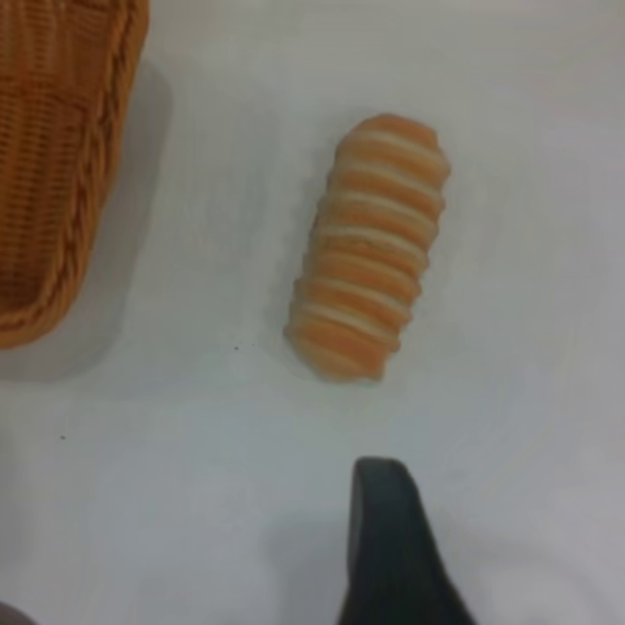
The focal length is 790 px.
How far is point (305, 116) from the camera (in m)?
0.462
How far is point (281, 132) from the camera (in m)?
0.459
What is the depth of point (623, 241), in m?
0.439
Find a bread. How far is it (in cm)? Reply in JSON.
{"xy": [375, 227], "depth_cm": 39.9}
